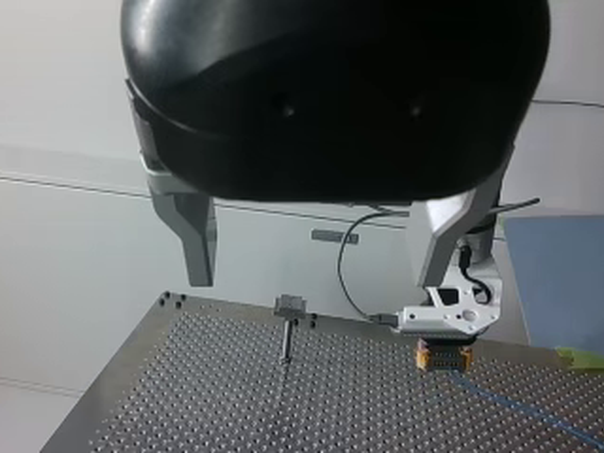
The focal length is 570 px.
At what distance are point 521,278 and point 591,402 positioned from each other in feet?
1.364

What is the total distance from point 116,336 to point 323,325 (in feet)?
2.917

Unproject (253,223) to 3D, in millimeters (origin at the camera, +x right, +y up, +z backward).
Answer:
(-123, 7, -1456)

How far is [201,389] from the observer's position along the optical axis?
78.9 cm

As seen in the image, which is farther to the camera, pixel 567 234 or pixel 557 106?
pixel 557 106

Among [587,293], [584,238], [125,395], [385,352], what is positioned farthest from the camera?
[584,238]

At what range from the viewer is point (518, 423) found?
2.613 ft

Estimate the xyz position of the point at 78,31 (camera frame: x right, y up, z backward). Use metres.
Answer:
(-0.604, 0.528, -1.543)

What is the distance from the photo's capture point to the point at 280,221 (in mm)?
1446

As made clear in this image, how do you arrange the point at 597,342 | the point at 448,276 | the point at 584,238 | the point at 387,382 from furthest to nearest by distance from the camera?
the point at 584,238
the point at 597,342
the point at 387,382
the point at 448,276

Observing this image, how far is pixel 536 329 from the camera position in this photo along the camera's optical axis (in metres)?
1.113

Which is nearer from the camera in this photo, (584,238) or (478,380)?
(478,380)

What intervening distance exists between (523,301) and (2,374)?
1539mm

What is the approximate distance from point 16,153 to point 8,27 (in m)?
0.348

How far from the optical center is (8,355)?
173.0 centimetres

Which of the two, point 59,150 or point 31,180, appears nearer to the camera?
point 31,180

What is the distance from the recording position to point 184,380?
2.644ft

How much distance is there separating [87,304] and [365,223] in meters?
0.828

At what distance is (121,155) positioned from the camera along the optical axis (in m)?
1.664

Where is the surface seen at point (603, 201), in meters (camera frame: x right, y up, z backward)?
(0.824, 0.069, -1.627)

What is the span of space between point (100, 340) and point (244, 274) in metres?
0.510

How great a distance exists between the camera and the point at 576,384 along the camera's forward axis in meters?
0.904

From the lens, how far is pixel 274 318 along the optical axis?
0.996m
